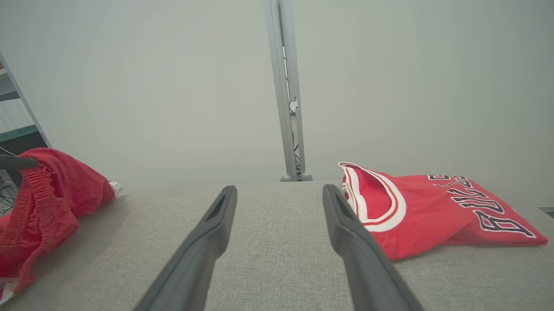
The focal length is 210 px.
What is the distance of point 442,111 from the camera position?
61.7 cm

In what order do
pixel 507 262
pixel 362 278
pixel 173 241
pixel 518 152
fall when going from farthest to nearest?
pixel 518 152 > pixel 173 241 > pixel 507 262 > pixel 362 278

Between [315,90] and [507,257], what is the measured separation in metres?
0.556

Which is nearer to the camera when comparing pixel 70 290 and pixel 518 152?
pixel 70 290

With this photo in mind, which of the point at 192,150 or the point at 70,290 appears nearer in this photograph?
the point at 70,290

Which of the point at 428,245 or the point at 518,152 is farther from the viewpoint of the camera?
the point at 518,152

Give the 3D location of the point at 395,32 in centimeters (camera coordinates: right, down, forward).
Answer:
(31.8, -32.8, 56.5)

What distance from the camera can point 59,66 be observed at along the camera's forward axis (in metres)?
0.720

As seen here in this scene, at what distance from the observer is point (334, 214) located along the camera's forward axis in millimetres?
90

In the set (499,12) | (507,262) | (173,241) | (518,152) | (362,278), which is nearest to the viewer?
(362,278)

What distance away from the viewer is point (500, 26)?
20.07 inches

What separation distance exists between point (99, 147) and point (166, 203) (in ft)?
2.135

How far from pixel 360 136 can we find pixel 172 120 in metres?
0.642

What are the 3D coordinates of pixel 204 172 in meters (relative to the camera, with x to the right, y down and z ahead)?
(-0.274, 0.066, 0.818)

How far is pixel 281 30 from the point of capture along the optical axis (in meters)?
0.617

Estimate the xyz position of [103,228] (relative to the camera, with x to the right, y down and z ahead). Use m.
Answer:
(-0.306, 0.131, 0.370)

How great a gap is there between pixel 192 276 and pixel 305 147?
2.295 feet

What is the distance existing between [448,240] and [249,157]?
609 mm

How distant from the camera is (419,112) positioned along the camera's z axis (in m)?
0.633

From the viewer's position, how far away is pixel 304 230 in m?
0.301

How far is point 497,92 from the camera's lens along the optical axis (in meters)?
0.568

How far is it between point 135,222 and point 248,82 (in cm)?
48.4

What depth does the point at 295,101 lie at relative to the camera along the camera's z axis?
0.687 meters
